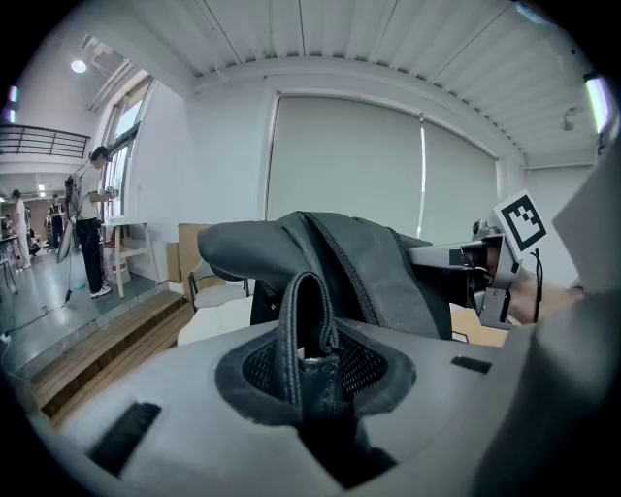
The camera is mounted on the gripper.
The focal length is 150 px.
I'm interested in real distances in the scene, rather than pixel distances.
**Question:** If I drew a straight line from the point at (438, 248) to the point at (208, 155), how long would it be?
**Answer:** That's roughly 1.91 m.

**Question:** does the point at (239, 168) sit closer to the lens than the point at (438, 248) does
**Answer:** no

**Question:** Can you tell how far the point at (233, 204) is from the camera?
**Answer:** That's 1.30 m.

**Question:** Depth reading at the point at (208, 155)?
**Answer:** Depth: 1.21 m.

